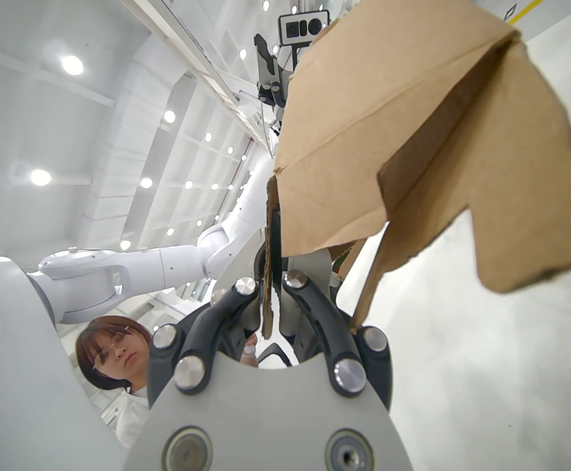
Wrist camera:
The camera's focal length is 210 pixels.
[INFO] the surface at (215,173) distance to camera (m): 6.2
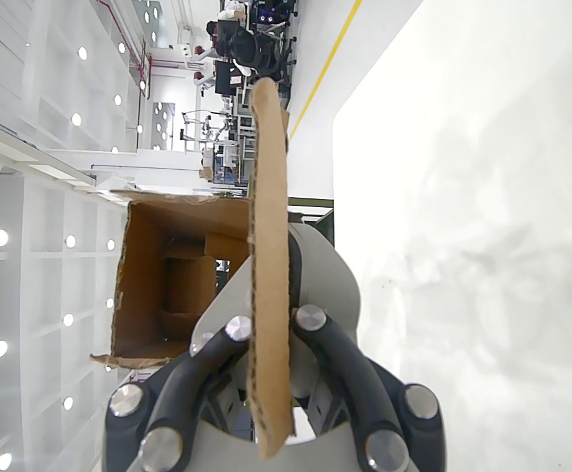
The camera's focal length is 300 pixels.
[INFO] the surface at (477,128) distance to camera (m): 0.3
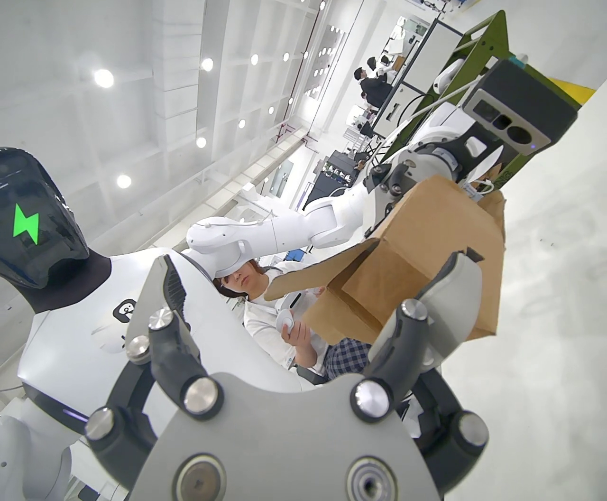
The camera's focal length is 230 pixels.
[INFO] the surface at (455,376) distance to camera (m): 0.4
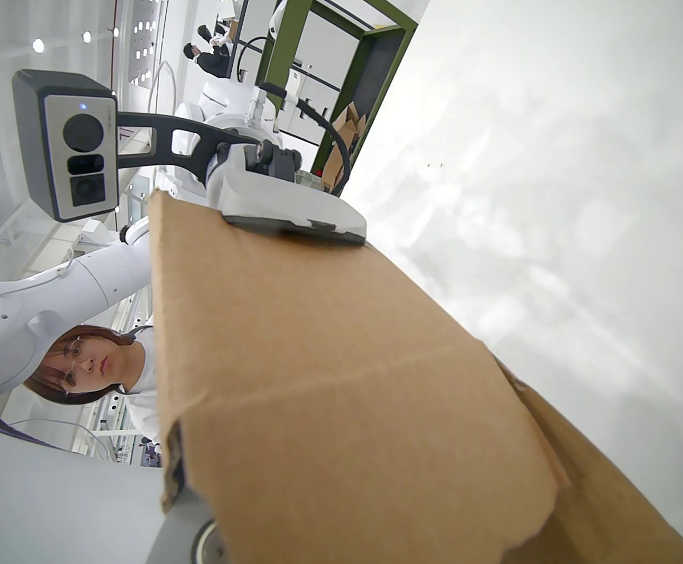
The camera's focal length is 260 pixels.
[INFO] the surface at (386,174) distance to camera (m): 0.4
